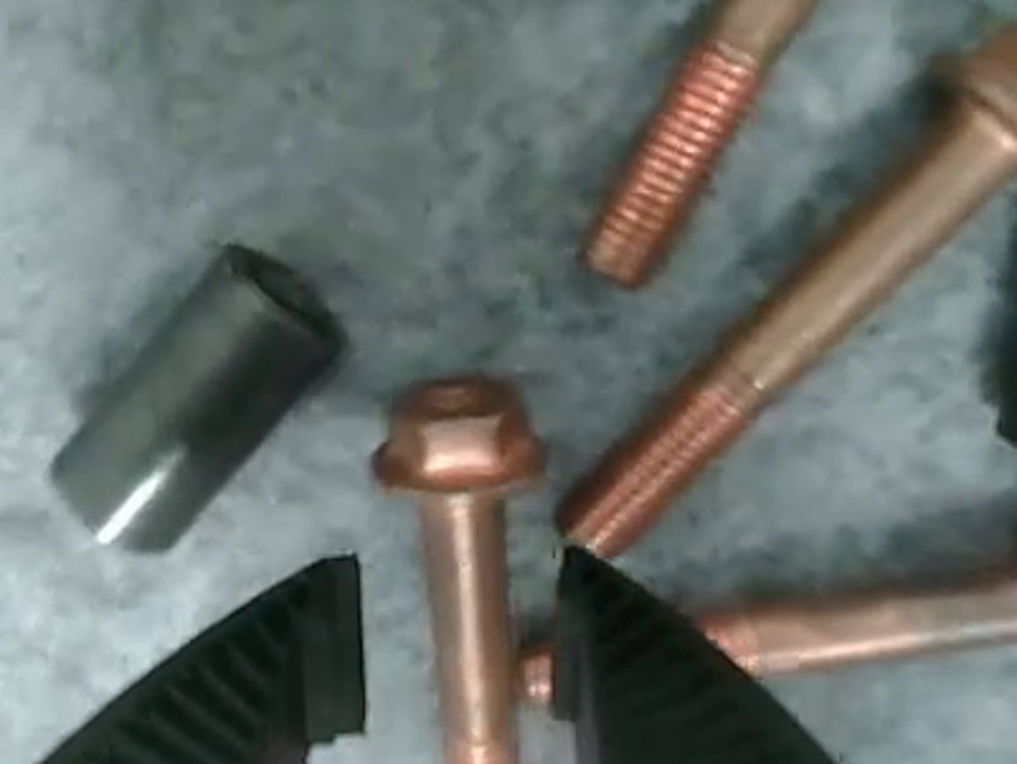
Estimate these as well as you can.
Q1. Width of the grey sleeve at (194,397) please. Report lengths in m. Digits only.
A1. 0.017

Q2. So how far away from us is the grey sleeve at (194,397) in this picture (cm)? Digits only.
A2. 12.6

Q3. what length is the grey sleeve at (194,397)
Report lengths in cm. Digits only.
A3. 3.8

